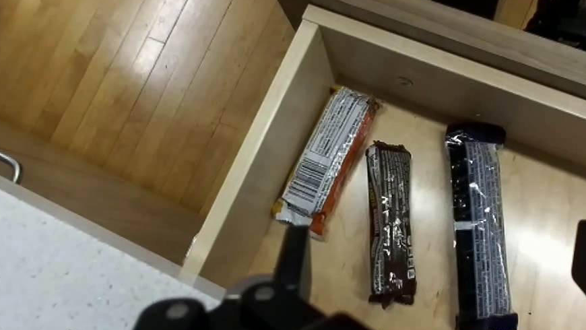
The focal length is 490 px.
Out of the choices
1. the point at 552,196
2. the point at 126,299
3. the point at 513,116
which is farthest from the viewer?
the point at 552,196

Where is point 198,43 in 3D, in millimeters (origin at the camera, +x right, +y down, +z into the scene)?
(-238, -310, 1311)

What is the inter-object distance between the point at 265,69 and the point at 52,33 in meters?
0.621

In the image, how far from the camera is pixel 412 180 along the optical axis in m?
0.394

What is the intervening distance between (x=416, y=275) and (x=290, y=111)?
0.160 metres

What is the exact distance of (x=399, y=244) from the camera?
35.8cm

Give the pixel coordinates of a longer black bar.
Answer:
(483, 232)

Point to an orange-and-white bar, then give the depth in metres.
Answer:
(327, 158), 0.387 metres

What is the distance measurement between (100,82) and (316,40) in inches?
44.64

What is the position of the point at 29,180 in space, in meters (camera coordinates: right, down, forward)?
(-0.288, 0.018, 0.583)

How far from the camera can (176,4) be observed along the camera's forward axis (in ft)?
4.448

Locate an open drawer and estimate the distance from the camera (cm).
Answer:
(561,178), 36.4 cm

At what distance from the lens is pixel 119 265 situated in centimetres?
27.4

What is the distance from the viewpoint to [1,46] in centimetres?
146.2

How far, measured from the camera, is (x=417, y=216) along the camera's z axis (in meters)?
0.387

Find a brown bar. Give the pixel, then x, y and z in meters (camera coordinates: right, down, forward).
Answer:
(392, 226), at (0.075, 0.046, 0.361)

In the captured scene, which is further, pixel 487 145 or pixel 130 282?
pixel 487 145

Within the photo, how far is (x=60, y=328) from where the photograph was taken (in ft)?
0.901

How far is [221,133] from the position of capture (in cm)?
123.5

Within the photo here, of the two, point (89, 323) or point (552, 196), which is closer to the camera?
point (89, 323)

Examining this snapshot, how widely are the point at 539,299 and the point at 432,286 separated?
80 millimetres
